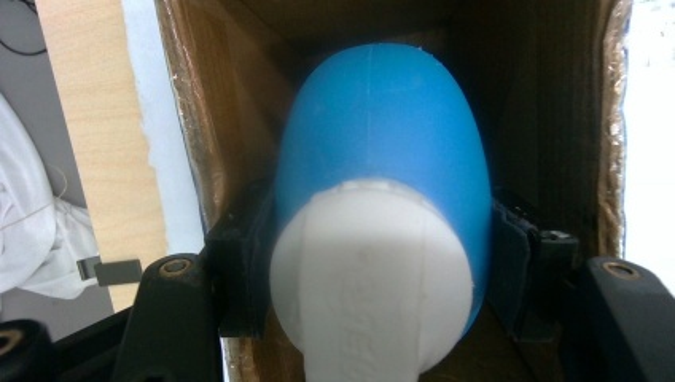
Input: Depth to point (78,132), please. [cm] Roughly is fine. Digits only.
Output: 29
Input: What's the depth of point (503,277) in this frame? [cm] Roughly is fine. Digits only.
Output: 8
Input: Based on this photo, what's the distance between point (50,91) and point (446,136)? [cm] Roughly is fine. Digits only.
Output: 126
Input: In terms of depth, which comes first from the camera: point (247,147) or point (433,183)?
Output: point (433,183)
